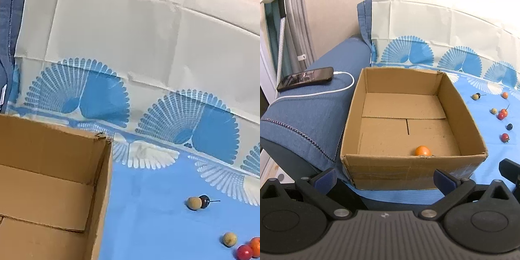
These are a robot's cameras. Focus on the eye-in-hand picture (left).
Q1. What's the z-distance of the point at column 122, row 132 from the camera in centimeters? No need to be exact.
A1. about 83 centimeters

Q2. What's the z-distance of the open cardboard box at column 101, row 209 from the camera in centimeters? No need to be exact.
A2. about 36 centimeters

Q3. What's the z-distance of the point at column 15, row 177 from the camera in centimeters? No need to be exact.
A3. about 54 centimeters

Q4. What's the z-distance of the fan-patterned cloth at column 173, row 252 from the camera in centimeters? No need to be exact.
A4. about 51 centimeters

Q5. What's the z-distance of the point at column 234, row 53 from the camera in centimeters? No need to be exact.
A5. about 78 centimeters

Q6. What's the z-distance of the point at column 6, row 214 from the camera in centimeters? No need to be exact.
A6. about 45 centimeters

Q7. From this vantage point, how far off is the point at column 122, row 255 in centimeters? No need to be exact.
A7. about 47 centimeters

